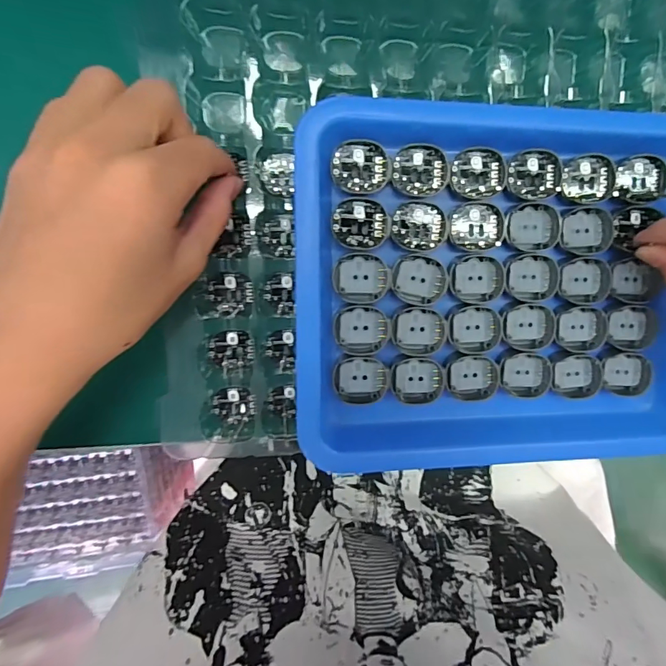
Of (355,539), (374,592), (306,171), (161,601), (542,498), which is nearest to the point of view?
(306,171)

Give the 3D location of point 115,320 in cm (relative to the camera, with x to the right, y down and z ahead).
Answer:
(-7.9, -0.6, 17.5)

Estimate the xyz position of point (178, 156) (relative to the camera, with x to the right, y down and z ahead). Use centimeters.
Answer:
(-5.8, -6.8, 17.2)

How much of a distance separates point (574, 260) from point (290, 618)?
0.836ft

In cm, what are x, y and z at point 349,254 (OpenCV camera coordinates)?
(1.0, -4.0, 21.8)

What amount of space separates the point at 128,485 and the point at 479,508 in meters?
0.50

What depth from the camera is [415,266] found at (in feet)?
0.72

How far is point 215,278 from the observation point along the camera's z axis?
0.26 m

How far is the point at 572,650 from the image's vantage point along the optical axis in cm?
24.1

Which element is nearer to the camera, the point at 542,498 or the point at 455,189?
the point at 455,189

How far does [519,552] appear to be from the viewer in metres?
0.30

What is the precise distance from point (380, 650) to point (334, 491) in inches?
4.17

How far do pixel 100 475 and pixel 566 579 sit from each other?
1.930 feet

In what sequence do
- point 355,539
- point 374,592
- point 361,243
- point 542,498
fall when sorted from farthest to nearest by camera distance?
point 542,498 > point 355,539 > point 374,592 > point 361,243

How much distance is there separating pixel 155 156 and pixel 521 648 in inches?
12.10

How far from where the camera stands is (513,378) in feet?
0.77

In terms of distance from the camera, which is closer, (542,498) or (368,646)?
(368,646)

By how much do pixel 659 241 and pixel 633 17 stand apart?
0.14 m

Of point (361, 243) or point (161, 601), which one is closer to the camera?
point (361, 243)

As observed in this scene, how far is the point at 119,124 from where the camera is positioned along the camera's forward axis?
6.70 inches

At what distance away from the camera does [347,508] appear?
333 mm

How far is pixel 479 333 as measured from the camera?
0.749 feet

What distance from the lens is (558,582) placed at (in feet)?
0.90
